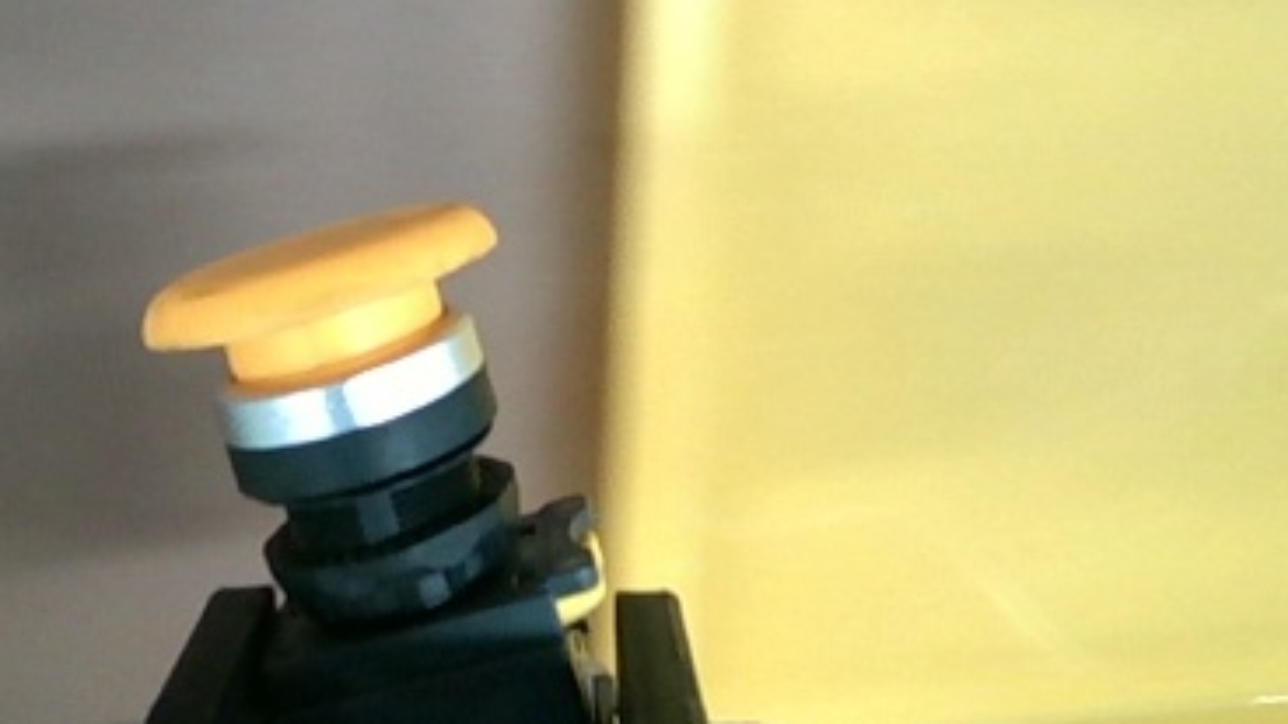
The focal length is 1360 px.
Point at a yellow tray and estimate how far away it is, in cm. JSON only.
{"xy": [1128, 372], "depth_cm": 30.6}
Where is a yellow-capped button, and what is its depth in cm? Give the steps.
Position in the image: (302, 309)
Endpoints: (173, 349), (484, 254)
Apparent size = sqrt((484 - 173)^2 + (349 - 254)^2) = 325 px
Actual size: about 3.3 cm
Depth = focal length * actual size / apparent size = 1360 * 3.3 / 325 = 13.8 cm
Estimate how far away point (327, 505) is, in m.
0.13
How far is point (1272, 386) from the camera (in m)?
0.32
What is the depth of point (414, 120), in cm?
26.1
